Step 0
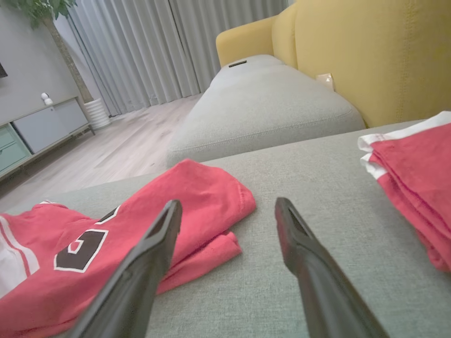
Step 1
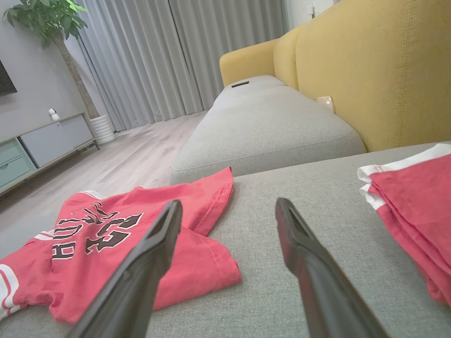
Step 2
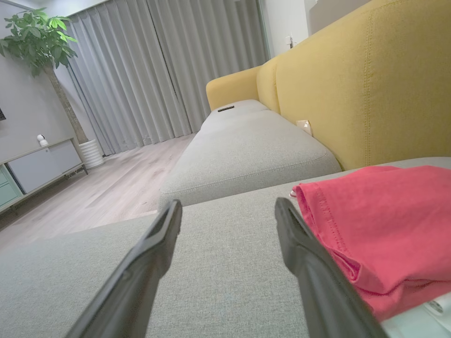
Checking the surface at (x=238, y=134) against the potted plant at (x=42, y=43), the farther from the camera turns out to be the potted plant at (x=42, y=43).
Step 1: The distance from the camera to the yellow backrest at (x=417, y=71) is 45.6 cm.
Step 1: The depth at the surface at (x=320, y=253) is 7.3 cm.
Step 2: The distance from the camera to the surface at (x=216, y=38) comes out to 347.4 cm.
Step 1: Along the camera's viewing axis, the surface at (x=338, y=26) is 73.9 cm out.
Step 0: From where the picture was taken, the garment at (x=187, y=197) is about 22.9 cm away.
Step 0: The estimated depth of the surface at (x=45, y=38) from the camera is 297.8 cm.
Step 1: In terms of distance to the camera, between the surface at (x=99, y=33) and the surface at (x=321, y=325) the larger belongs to the surface at (x=99, y=33).
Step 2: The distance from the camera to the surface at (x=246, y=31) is 343.9 cm.
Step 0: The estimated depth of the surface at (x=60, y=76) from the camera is 308.7 cm.
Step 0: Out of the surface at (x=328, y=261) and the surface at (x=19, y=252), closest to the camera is the surface at (x=328, y=261).
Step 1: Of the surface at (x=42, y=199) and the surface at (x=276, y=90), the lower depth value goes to the surface at (x=276, y=90).
